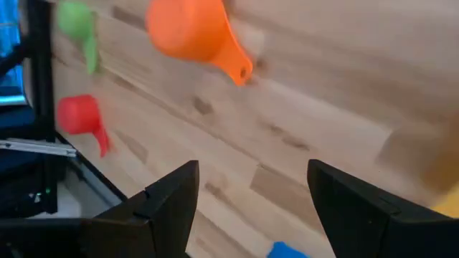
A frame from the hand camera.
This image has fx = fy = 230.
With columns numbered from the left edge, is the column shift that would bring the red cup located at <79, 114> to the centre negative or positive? Positive
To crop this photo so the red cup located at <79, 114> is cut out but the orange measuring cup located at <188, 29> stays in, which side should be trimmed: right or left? Left
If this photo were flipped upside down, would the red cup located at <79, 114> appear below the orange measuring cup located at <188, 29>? No
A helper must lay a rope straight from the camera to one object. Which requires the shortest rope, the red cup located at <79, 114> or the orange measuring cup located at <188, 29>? The orange measuring cup
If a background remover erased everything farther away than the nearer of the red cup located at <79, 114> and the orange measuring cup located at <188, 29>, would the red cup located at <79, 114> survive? No
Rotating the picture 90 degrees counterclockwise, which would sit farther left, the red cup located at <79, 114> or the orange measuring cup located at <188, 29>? The orange measuring cup
